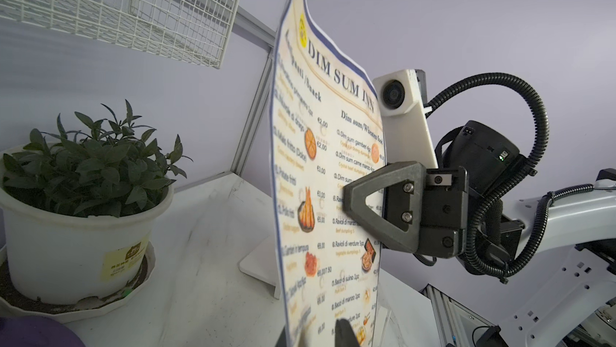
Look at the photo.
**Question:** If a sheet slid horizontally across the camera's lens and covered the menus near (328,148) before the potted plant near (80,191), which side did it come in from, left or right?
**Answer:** Right

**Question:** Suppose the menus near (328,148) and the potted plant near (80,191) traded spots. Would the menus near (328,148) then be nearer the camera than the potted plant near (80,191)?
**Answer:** No

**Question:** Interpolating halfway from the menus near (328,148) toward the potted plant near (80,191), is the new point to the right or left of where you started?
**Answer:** Left

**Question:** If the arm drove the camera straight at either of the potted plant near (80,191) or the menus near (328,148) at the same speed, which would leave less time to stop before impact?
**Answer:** The menus

